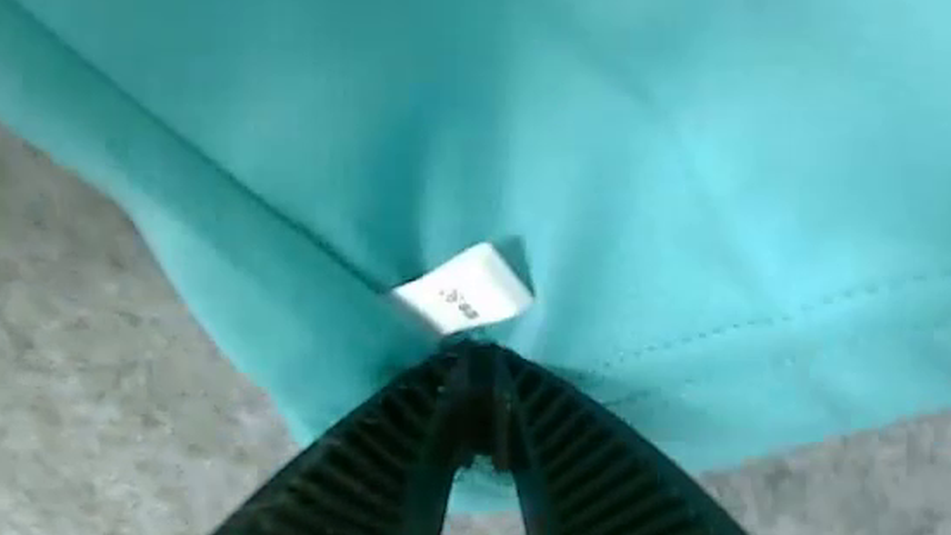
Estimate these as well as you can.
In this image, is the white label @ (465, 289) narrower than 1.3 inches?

Yes.

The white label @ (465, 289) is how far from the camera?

It's about 12.4 centimetres away.

